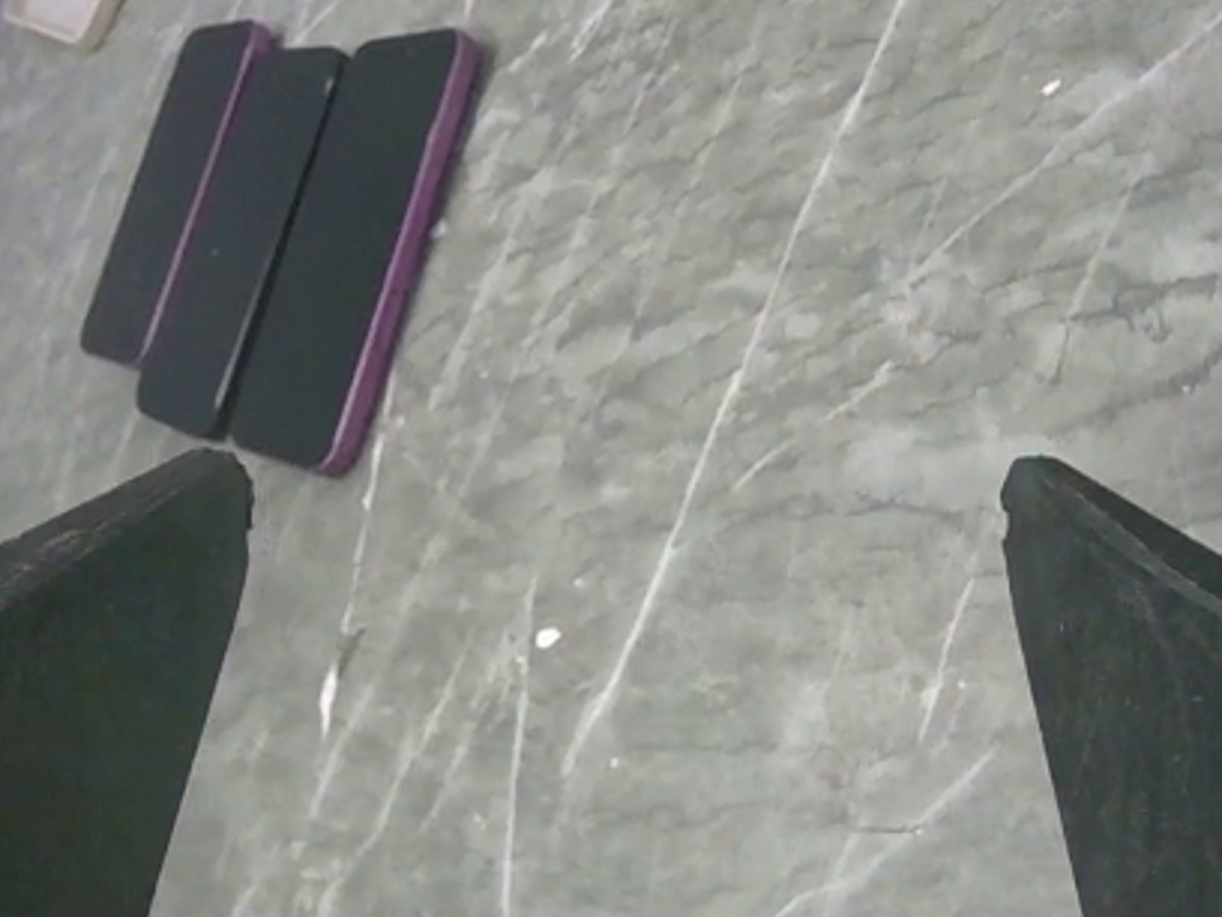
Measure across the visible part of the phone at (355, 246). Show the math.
True size ≈ 14.4 cm
Edges: (284, 461), (426, 34)
Size in the image = √((426 − 284)² + (461 − 34)²) = 450 px
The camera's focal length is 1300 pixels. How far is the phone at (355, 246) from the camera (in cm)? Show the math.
Distance = focal length × true size ÷ size in the image = 1300 × 14.4 ÷ 450 = 41.6 cm
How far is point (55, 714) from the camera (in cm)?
10.5
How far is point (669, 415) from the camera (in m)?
0.312
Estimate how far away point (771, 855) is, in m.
0.255
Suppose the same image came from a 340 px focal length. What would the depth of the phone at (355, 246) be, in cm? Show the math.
Distance = focal length × true size ÷ size in the image = 340 × 14.4 ÷ 450 = 10.9 cm
